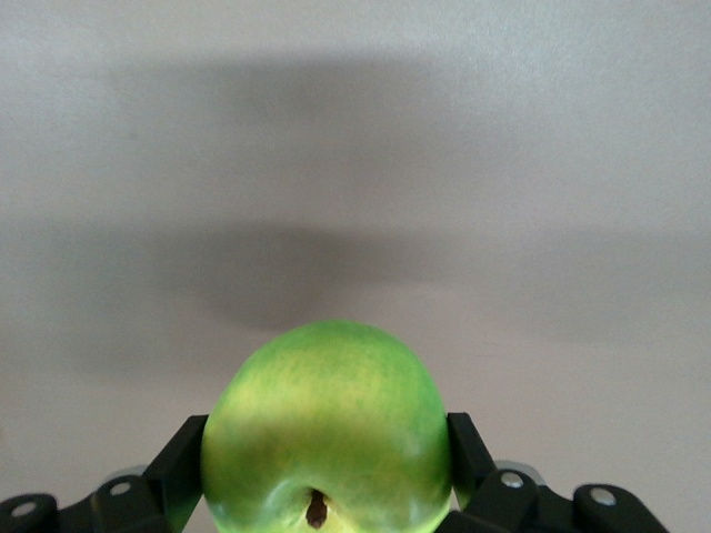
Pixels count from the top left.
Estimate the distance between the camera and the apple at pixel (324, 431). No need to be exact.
roughly 114mm
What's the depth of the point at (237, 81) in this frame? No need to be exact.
roughly 250mm
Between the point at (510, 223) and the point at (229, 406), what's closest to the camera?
the point at (229, 406)
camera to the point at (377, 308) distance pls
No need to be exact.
roughly 303mm
